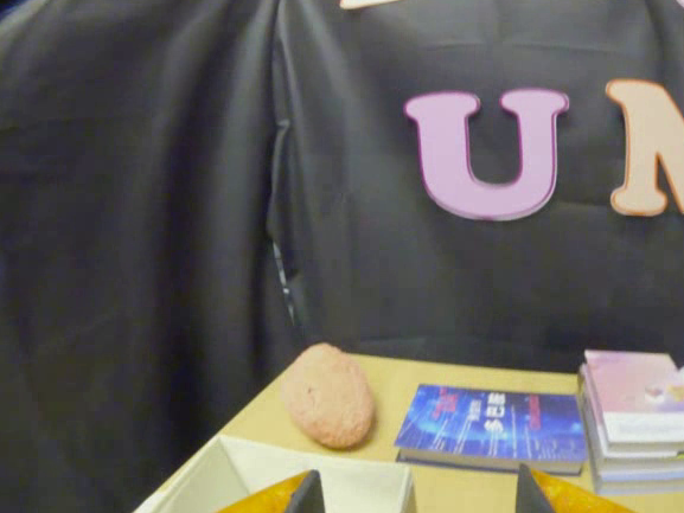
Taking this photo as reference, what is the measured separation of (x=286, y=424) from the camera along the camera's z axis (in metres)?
0.60

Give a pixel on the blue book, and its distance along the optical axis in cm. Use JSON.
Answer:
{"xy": [494, 425], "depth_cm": 46.8}

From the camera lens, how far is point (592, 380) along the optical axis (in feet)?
1.53

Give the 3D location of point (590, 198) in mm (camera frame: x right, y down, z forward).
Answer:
(464, -153, 637)

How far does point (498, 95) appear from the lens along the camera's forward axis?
679 millimetres

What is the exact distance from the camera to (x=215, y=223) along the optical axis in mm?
841

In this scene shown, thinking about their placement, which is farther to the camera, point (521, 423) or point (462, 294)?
point (462, 294)

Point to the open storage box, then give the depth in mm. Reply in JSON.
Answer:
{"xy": [382, 506], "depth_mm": 281}

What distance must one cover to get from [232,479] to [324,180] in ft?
2.33

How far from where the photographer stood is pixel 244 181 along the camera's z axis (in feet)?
2.82

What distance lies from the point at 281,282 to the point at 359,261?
203 millimetres

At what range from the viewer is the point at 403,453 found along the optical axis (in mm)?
460

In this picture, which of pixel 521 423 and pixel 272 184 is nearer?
pixel 521 423

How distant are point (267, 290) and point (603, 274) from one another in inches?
29.47

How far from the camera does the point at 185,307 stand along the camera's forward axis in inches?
31.90

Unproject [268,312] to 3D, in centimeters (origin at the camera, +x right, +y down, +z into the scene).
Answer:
(-18.0, 14.7, 92.4)

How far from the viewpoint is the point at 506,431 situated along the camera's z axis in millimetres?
449

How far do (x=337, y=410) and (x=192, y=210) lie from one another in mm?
581

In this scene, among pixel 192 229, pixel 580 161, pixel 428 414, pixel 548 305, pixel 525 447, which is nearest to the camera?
pixel 525 447
